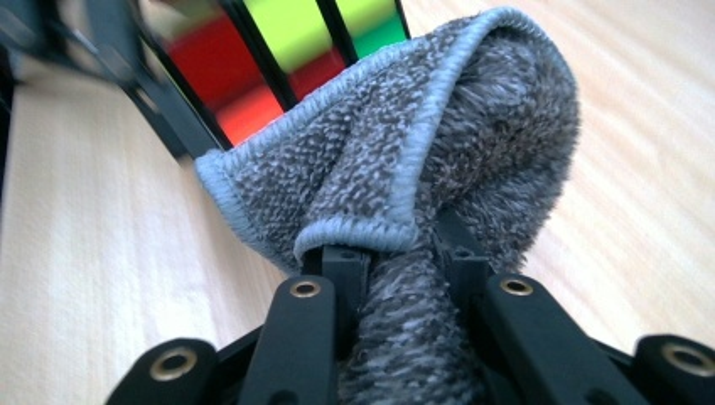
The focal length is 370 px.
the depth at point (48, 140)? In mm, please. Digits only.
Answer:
206
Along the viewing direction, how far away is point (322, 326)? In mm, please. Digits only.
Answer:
60
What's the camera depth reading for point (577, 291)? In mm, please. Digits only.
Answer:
172
